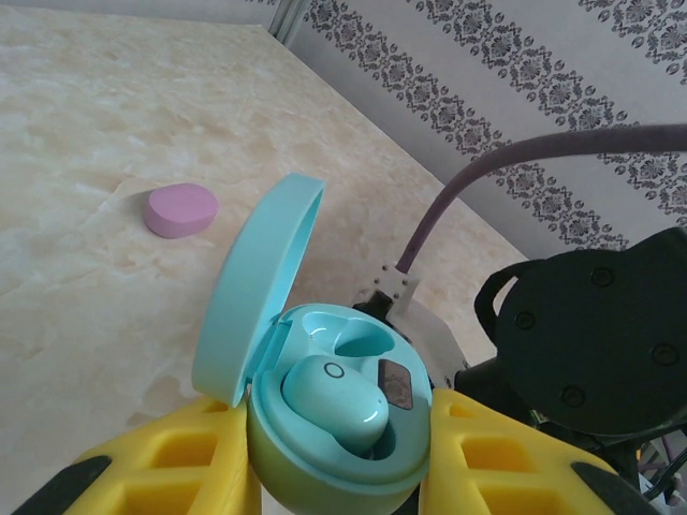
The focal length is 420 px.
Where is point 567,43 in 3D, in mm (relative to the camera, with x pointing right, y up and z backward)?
(345, 325, -623)

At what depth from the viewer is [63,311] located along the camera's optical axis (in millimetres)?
262

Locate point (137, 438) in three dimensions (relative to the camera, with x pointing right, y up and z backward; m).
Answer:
(-0.032, -0.028, -0.067)

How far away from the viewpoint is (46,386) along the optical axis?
0.23 meters

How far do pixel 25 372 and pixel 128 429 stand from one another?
0.06m

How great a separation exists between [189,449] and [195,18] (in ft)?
2.38

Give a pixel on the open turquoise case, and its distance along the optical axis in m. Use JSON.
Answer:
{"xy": [258, 310], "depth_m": 0.069}

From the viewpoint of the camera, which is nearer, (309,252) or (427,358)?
(427,358)

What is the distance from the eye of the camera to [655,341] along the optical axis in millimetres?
119

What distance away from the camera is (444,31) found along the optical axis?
0.70 m

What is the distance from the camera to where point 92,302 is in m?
0.28

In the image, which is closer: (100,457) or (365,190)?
(100,457)

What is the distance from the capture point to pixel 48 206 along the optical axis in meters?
0.30

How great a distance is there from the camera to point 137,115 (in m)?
0.42

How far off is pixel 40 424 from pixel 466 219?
59.7 centimetres

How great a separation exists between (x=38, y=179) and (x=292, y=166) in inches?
10.44

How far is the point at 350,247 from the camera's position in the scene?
46.3 cm

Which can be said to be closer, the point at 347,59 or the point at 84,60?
the point at 84,60
